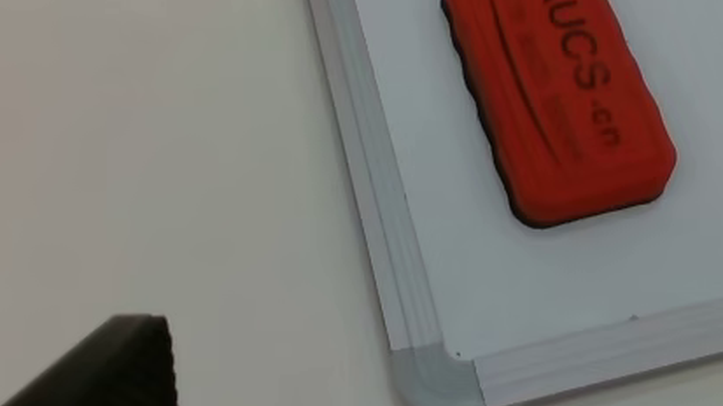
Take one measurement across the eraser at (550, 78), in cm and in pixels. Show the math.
Real size: about 5.7 cm
Edge pixels: (478, 105), (628, 51)
Apparent size = sqrt((628 - 478)^2 + (105 - 51)^2) = 159 px
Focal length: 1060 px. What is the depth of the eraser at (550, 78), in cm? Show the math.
Depth = focal length * real size / apparent size = 1060 * 5.7 / 159 = 38.0 cm
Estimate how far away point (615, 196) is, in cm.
35.3
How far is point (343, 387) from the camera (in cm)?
32.5
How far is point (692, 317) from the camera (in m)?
0.34
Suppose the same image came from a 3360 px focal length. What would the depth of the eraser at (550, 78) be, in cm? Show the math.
Depth = focal length * real size / apparent size = 3360 * 5.7 / 159 = 120.5 cm
